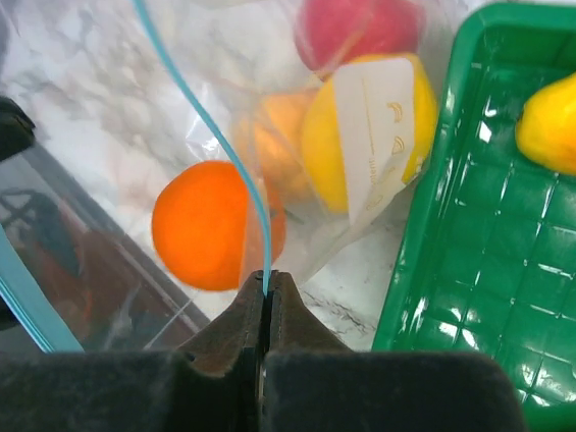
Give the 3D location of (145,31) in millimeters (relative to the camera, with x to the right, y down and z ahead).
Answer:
(-132, -171, 372)

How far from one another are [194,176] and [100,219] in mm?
265

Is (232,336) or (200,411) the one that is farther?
(232,336)

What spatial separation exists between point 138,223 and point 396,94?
0.300 metres

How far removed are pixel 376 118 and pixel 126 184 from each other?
296 mm

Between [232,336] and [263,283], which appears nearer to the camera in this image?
[232,336]

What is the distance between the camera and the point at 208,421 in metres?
0.049

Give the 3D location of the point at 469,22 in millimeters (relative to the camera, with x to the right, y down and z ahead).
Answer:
(92, -98, 203)

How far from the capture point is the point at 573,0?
233 mm

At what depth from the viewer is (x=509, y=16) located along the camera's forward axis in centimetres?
19.5

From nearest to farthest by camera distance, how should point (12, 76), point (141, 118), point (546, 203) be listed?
point (546, 203), point (141, 118), point (12, 76)

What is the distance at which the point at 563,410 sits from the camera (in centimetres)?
24.9

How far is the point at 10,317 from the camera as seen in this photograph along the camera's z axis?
34.2 cm

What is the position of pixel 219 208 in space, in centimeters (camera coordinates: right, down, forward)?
(-3.4, -0.4, 20.1)

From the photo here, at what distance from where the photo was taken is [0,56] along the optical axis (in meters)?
0.477

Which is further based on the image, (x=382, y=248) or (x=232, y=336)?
(x=382, y=248)

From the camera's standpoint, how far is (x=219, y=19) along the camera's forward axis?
340 mm

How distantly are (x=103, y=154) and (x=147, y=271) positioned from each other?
0.425 ft

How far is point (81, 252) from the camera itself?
1.446 feet

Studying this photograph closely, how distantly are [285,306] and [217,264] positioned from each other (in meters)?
0.104

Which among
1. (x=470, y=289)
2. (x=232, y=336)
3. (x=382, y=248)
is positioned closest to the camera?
(x=232, y=336)

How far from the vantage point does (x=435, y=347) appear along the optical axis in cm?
28.1

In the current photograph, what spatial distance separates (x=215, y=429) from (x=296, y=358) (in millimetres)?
28
